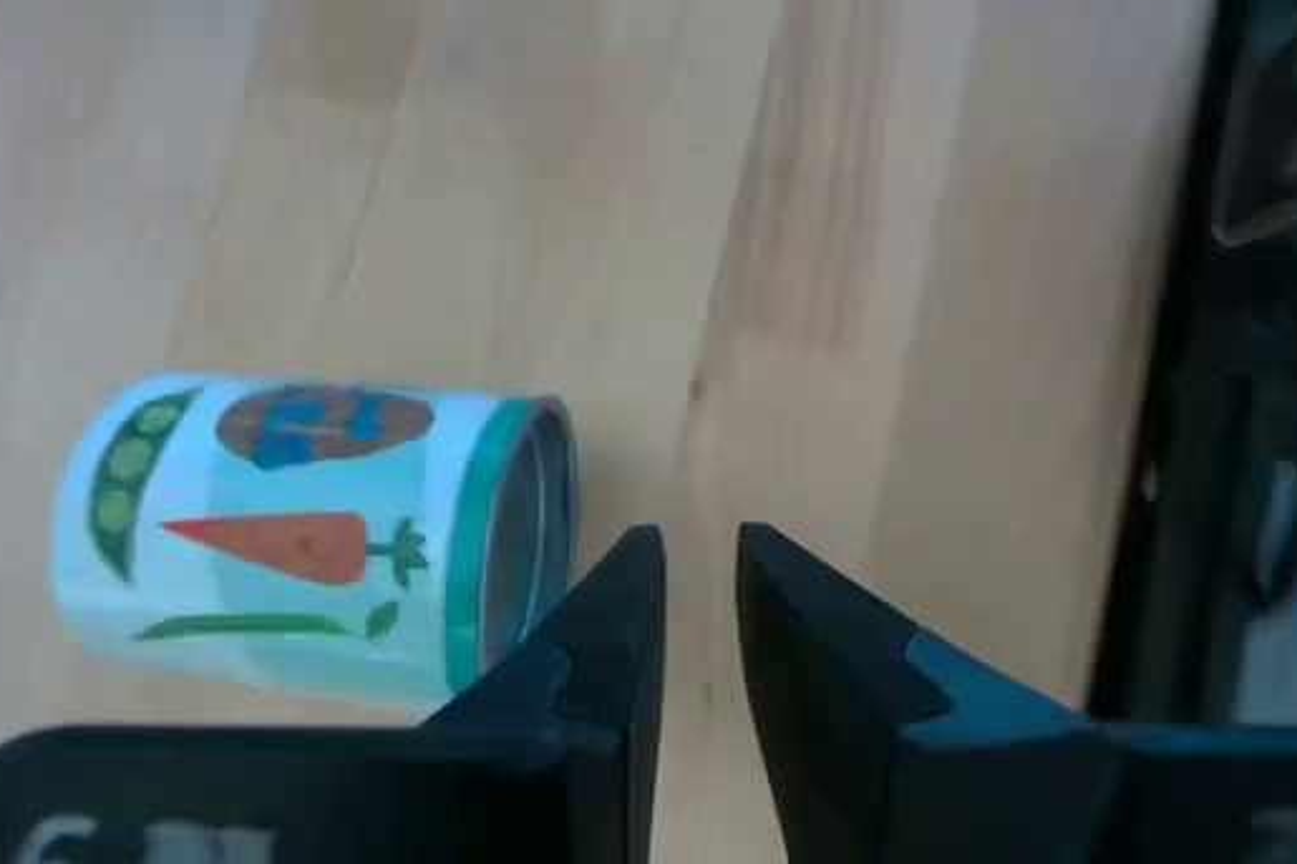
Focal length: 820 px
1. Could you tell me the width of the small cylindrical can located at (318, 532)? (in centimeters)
5.6
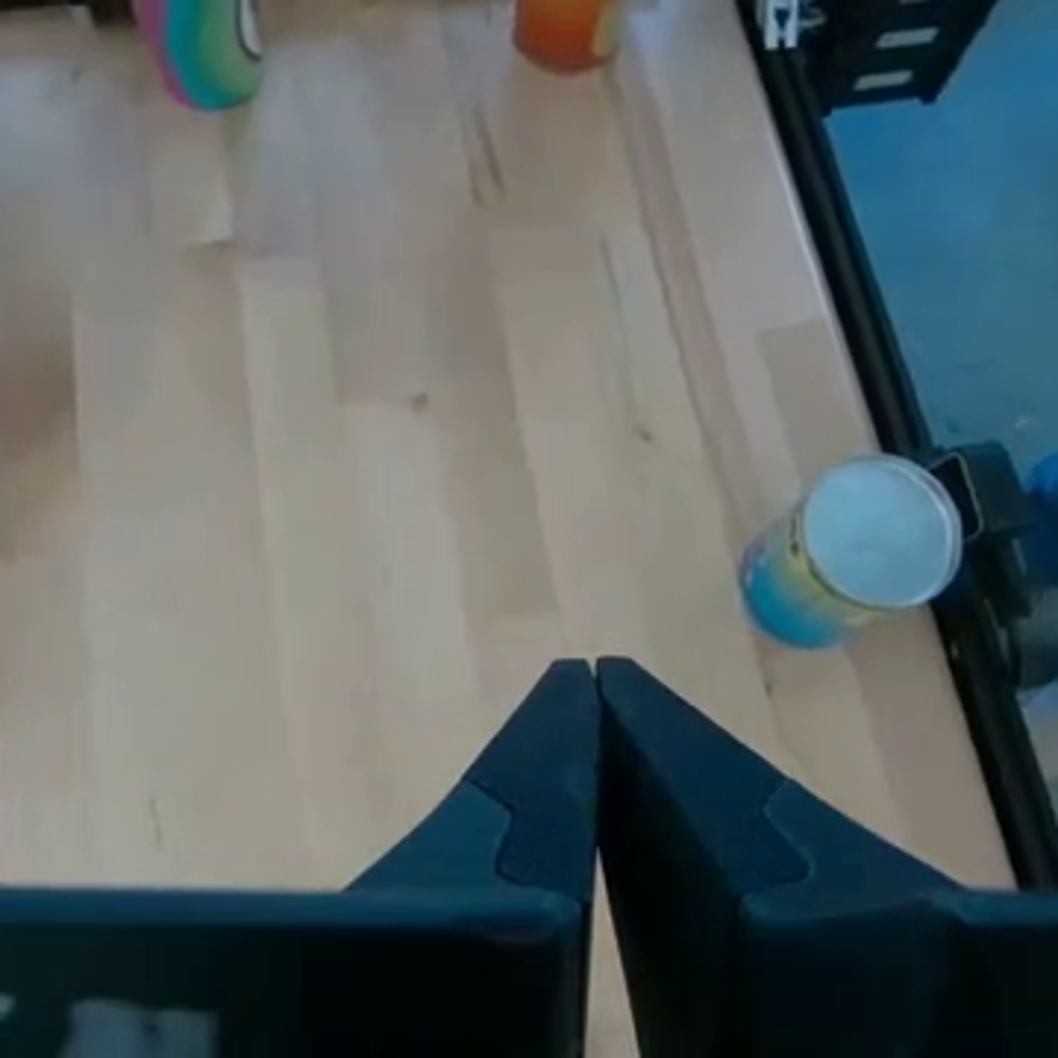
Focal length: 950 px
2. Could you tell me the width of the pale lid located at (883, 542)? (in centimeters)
6.6
